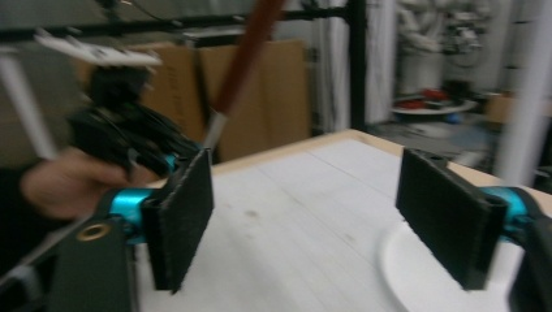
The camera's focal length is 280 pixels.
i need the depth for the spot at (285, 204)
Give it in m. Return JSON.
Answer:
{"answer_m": 0.492}
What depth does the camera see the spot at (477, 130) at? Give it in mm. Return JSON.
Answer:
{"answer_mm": 2479}
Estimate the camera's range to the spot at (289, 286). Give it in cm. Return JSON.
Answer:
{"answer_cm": 32.4}
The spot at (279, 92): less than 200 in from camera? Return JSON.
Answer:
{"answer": true}
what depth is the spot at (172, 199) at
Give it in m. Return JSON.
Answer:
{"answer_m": 0.071}
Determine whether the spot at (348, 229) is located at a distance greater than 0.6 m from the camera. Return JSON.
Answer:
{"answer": false}
